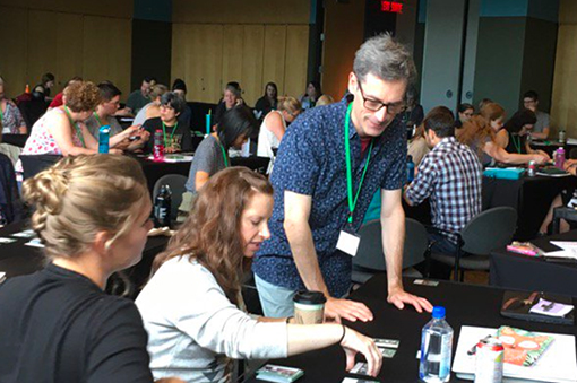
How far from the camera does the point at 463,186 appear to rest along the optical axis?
16.6ft

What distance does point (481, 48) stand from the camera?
13.4 meters

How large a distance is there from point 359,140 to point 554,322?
80cm

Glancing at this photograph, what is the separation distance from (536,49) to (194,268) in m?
12.0

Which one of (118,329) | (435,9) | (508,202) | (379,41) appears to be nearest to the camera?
(118,329)

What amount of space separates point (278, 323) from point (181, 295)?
24 centimetres

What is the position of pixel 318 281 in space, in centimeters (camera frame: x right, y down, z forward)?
(9, 27, 250)

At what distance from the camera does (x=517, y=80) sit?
42.4 ft

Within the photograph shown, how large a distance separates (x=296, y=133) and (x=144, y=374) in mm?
1403

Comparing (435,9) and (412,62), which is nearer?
(412,62)

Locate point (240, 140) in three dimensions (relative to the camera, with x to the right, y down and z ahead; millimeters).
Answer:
(-294, -310, 5101)

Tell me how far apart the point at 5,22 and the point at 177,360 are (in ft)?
47.9

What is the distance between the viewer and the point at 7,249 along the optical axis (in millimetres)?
3165

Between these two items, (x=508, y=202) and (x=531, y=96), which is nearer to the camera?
(x=508, y=202)

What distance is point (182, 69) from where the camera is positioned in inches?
711

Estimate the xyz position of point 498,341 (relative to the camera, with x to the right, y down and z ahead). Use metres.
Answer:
(0.51, 0.37, 2.03)

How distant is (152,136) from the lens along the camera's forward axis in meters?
7.77

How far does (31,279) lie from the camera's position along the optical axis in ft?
4.82

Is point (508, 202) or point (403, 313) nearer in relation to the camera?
point (403, 313)

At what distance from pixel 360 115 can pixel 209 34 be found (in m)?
15.5

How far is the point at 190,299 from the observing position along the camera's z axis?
1.94 m

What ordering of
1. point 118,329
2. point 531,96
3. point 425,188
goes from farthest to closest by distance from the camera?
point 531,96, point 425,188, point 118,329

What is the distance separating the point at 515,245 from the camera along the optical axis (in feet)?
12.5
